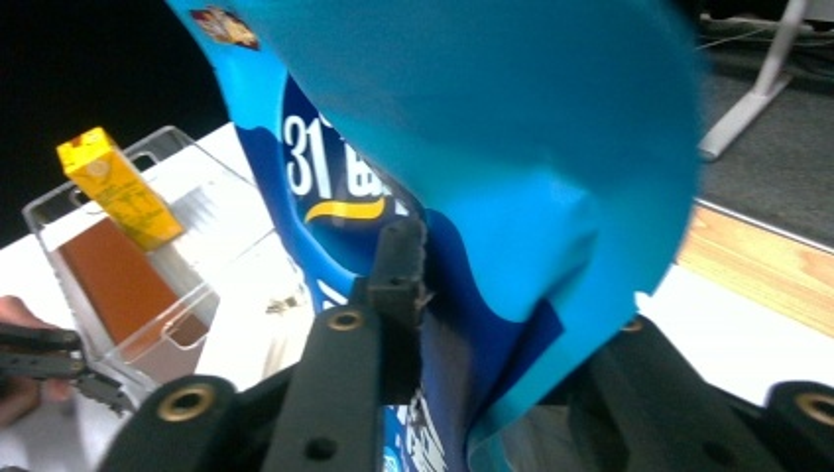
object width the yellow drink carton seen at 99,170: 1.7 in.
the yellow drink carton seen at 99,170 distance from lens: 14.7 in.
